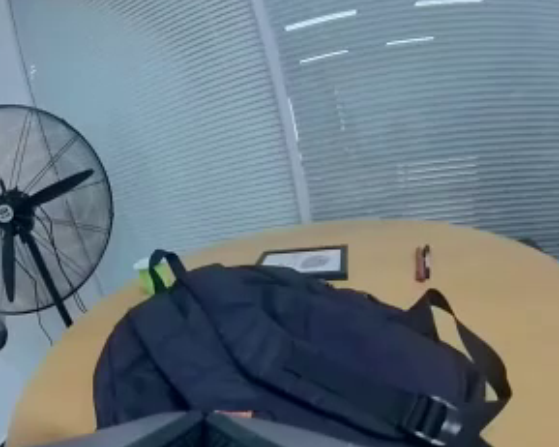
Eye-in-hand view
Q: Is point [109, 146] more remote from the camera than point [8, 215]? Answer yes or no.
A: yes
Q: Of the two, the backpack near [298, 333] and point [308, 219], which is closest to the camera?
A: the backpack near [298, 333]
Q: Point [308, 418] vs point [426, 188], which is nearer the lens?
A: point [308, 418]
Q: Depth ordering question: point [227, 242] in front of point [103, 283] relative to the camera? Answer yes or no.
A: yes
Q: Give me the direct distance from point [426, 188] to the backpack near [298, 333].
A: approximately 33 inches
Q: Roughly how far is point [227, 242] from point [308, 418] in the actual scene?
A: approximately 29 inches
